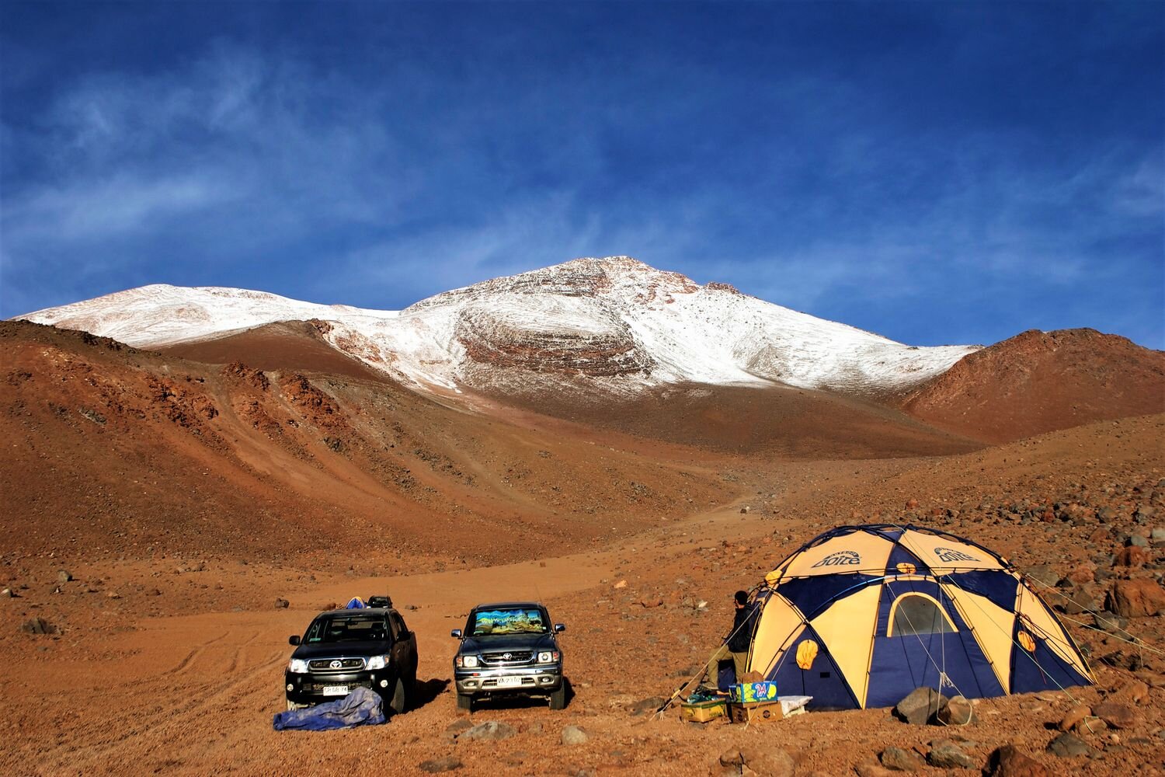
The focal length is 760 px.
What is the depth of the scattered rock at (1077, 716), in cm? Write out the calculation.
Opposite edges: (1059, 730), (1089, 706)
Real size ~ 36.4 cm
Apparent size = sqrt((1089 - 1059)**2 + (730 - 706)**2) = 38 px
Depth = focal length * real size / apparent size = 760 * 36.4 / 38 = 728.0 cm
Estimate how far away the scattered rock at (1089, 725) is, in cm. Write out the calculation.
Opposite edges: (1074, 729), (1108, 727)
Real size ~ 31.5 cm
Apparent size = sqrt((1108 - 1074)**2 + (729 - 727)**2) = 34 px
Depth = focal length * real size / apparent size = 760 * 31.5 / 34 = 704.1 cm
